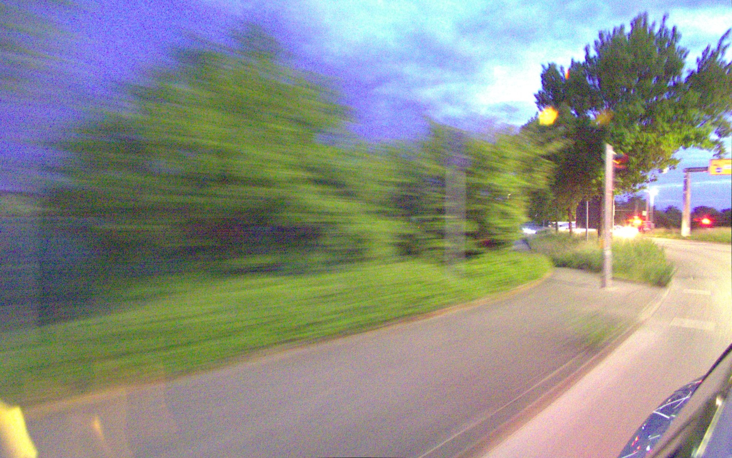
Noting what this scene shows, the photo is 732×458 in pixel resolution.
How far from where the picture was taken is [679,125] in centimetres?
1483

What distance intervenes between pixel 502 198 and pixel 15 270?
2278cm

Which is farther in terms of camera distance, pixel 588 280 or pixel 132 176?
pixel 588 280

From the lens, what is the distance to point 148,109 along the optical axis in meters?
4.35

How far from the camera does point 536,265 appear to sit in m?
9.42

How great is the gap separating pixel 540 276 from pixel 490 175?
3.42 m

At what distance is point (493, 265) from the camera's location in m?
8.00

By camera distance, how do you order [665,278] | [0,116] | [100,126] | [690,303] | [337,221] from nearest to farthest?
[0,116]
[100,126]
[337,221]
[690,303]
[665,278]

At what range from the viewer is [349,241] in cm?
604

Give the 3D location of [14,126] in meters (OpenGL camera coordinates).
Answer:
(-3.56, 0.96, -3.89)

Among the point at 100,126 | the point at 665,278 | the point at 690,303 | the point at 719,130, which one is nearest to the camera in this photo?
the point at 100,126

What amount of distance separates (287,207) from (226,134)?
3.68 ft

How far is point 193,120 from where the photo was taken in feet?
14.4

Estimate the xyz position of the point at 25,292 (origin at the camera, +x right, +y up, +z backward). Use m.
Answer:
(-11.53, -2.25, -12.99)

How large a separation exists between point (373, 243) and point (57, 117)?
4483mm

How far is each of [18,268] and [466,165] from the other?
23143mm

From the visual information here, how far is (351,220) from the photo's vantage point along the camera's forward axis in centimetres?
652

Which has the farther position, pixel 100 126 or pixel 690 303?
pixel 690 303

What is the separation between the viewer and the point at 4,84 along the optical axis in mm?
3667

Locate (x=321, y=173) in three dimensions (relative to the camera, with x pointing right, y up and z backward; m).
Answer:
(-0.59, 0.73, -5.60)

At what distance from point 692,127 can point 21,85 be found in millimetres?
20503

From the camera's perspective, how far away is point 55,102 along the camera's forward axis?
516cm
